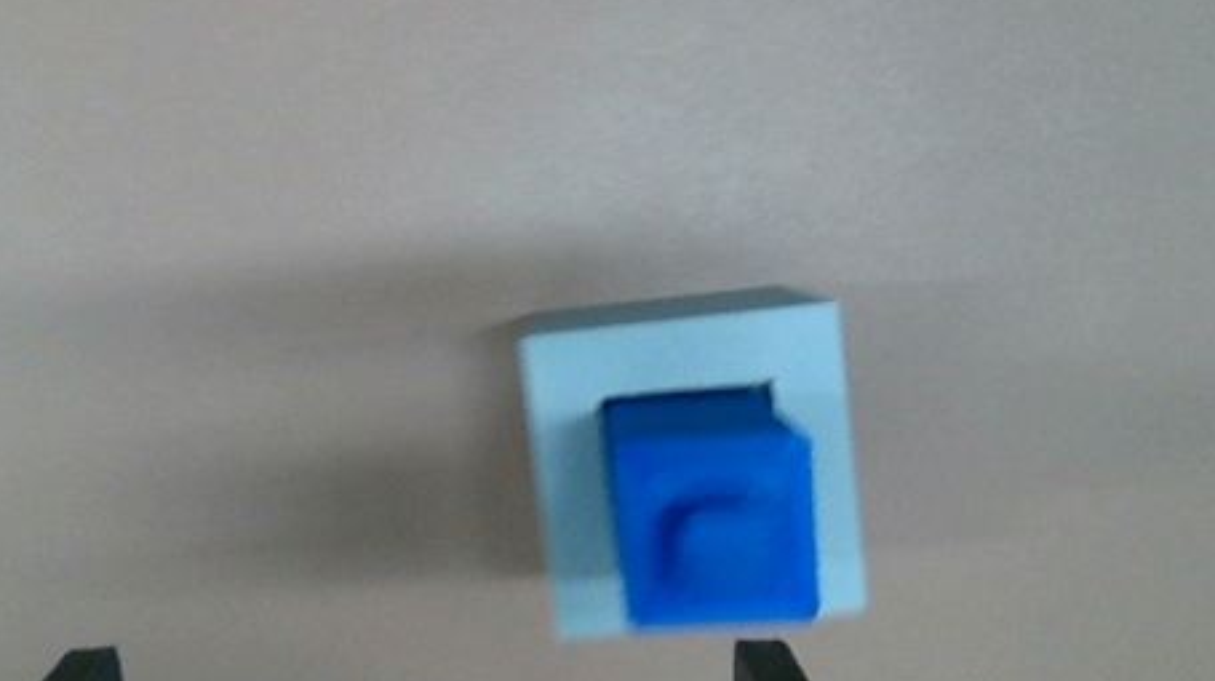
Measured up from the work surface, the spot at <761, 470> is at 13.8 cm.
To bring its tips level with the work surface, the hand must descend 22.8 cm.
